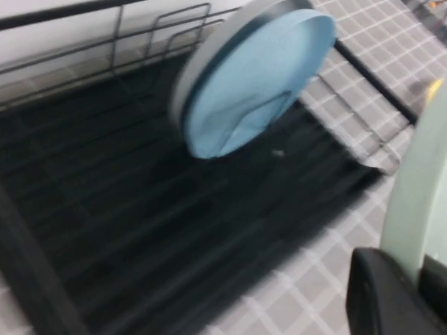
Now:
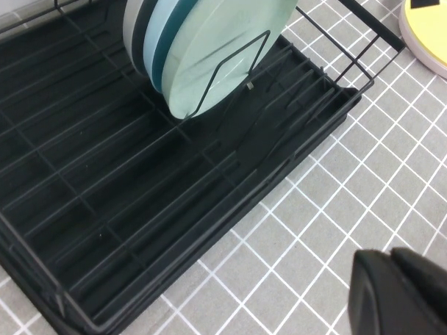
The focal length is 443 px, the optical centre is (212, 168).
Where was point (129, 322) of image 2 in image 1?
out of view
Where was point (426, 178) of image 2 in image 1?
hidden
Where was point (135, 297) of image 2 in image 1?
out of view
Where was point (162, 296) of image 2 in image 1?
out of view
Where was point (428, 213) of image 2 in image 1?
hidden
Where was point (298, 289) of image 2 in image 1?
out of view
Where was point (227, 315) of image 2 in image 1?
out of view
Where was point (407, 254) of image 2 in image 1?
on the gripper
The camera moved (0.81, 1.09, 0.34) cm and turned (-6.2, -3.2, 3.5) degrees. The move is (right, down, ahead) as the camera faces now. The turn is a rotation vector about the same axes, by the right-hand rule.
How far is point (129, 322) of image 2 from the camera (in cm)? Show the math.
In image 1: out of view, so can't triangulate
Depth by eye: about 38.6 cm
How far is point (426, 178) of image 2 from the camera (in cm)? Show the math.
In image 1: hidden, so can't triangulate
Depth by eye: about 57.3 cm
